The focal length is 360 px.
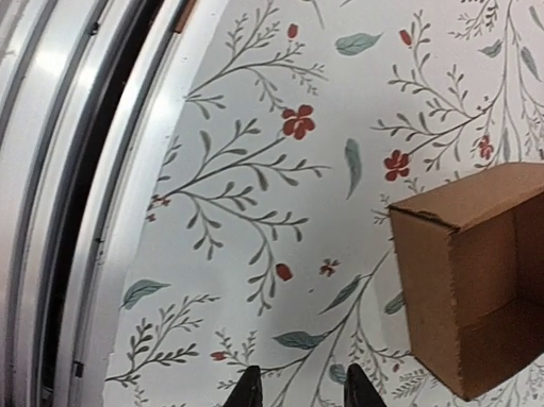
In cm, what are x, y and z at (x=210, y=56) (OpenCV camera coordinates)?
(-3.2, -7.3, 17.0)

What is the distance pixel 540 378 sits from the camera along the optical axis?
26.4cm

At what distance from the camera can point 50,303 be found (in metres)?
0.174

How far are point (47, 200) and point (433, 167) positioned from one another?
218 mm

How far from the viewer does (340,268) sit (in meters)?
0.199

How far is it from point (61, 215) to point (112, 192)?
0.031 m

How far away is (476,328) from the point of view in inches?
8.54

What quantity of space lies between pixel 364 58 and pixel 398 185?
0.246 feet

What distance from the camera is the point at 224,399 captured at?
0.640 ft

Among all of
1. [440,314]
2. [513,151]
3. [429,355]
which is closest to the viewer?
[440,314]

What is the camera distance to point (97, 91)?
0.163 metres

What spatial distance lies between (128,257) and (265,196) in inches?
3.06

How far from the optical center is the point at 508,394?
0.834ft

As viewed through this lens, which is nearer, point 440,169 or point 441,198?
point 441,198

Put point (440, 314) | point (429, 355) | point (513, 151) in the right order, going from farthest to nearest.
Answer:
point (513, 151) > point (429, 355) > point (440, 314)

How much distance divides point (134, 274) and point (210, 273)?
0.130ft

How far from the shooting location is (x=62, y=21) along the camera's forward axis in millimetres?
151

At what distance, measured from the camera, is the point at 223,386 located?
19.4cm

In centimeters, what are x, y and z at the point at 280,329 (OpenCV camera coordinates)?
(0.4, 7.1, 19.6)

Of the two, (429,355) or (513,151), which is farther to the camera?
(513,151)

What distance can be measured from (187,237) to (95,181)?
5.7 centimetres

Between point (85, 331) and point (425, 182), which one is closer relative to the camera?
point (85, 331)

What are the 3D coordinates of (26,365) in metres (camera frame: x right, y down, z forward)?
(-0.147, 0.096, 0.168)
